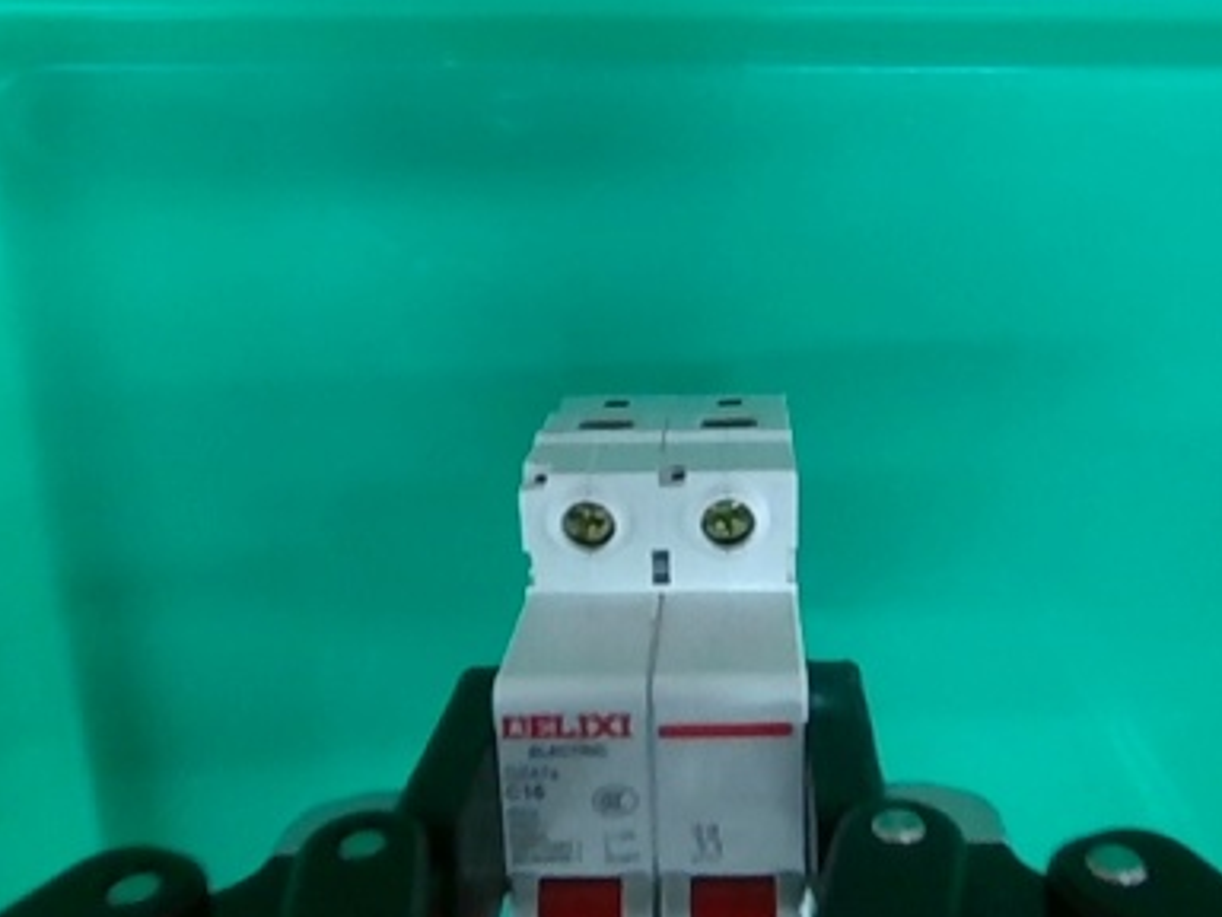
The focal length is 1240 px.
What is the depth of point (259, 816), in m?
0.25
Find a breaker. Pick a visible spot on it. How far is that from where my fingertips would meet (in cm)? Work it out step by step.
Where the fingertips would meet: at (658, 730), depth ≈ 16.4 cm
Breaker: at (650, 698), depth ≈ 14.0 cm
Forward = object depth - fingertip depth = 14.0 - 16.4 = -2.4 cm
Right of the fingertips ≈ 0.1 cm
Down from the fingertips ≈ -1.2 cm
Straight-line distance = √(forward² + right² + down²) = √((-2.4)² + 0.1² + (-1.2)²) = 2.7 cm
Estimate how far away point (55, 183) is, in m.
0.21
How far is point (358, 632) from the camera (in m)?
0.24
